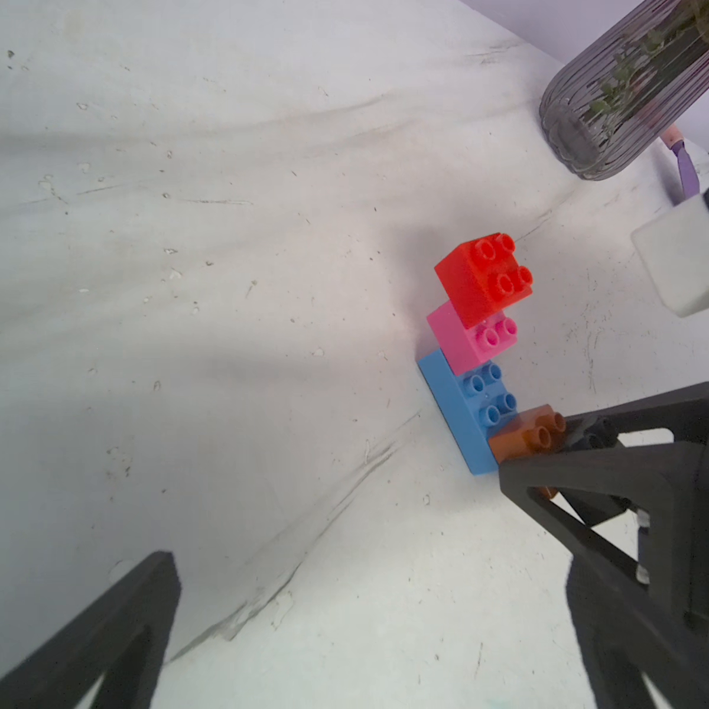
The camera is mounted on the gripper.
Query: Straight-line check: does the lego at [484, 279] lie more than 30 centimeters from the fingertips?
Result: No.
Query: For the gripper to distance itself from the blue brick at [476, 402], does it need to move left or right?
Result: Left.
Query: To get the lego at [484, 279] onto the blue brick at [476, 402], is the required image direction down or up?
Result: Down.
